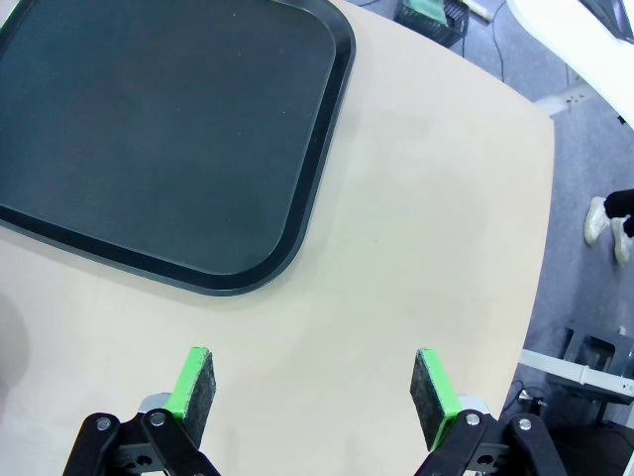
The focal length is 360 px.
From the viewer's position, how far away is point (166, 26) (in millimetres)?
241

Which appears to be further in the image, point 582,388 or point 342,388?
point 582,388

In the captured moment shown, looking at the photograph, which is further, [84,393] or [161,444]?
[84,393]

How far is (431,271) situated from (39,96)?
371mm

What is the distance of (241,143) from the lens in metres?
0.26

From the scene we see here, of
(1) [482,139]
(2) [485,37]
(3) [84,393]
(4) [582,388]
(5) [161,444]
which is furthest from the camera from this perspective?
(2) [485,37]

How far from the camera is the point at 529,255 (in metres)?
0.32

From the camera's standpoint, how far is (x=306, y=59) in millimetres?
269

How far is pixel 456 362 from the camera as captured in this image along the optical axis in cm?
29.9

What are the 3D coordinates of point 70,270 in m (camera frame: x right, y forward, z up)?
(-0.188, 0.225, -0.019)

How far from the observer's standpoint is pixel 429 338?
29.2 centimetres

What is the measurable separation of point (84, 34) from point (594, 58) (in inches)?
26.41

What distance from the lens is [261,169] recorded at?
259mm

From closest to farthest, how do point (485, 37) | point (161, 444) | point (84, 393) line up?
point (161, 444), point (84, 393), point (485, 37)

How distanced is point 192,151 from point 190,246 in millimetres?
70

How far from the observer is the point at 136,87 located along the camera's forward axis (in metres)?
0.24

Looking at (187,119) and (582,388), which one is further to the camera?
(582,388)

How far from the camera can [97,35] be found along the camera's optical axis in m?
0.23

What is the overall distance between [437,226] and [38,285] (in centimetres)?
33.5

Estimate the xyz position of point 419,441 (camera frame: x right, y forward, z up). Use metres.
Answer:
(0.094, 0.290, -0.183)

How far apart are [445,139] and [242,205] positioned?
0.19m

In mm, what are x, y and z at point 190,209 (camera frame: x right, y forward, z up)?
(-92, 246, 26)

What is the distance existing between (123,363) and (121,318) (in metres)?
0.04
